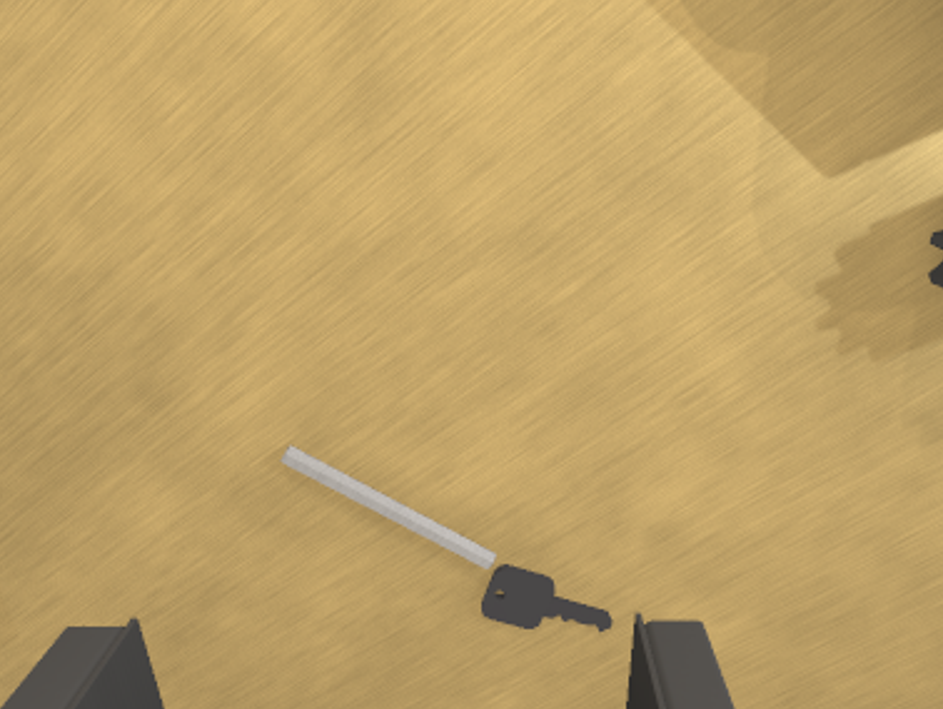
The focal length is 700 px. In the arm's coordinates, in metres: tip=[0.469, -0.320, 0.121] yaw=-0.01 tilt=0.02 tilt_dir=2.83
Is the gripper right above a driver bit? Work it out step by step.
Driver bit: at (387, 508)
Where the gripper would land: (465, 355)
Offset right in the image ≈ -0.026 m
Offset up in the image ≈ -0.051 m
Image right, in the arm's axes = (cos(yaw), sin(yaw)) = (cos(-0.01), sin(-0.01)) = (1.000, -0.010)
Image up, in the arm's axes = (-sin(yaw), cos(yaw)) = (0.010, 1.000)
Move = offset right * image right + offset up * image up = -0.026 * (1.000, -0.010) + (-0.051) * (0.010, 1.000) = (-0.027, -0.051) m
Goal = tip + move = (0.469, -0.320) + (-0.027, -0.051) = (0.442, -0.371) m
Length of the move = sqrt((-0.027)^2 + (-0.051)^2) = 0.058 m
Lined up (within 0.02 m)? 0.058 >= 0.02, so no
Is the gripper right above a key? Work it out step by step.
Key: at (535, 600)
Where the gripper would land: (465, 355)
Offset right in the image ≈ 0.023 m
Offset up in the image ≈ -0.090 m
Image right, in the arm's axes = (cos(yaw), sin(yaw)) = (cos(-0.01), sin(-0.01)) = (1.000, -0.010)
Image up, in the arm's axes = (-sin(yaw), cos(yaw)) = (0.010, 1.000)
Move = offset right * image right + offset up * image up = 0.023 * (1.000, -0.010) + (-0.090) * (0.010, 1.000) = (0.022, -0.090) m
Goal = tip + move = (0.469, -0.320) + (0.022, -0.090) = (0.491, -0.410) m
Length of the move = sqrt(0.022^2 + (-0.090)^2) = 0.093 m
Lined up (within 0.02 m)? 0.093 >= 0.02, so no
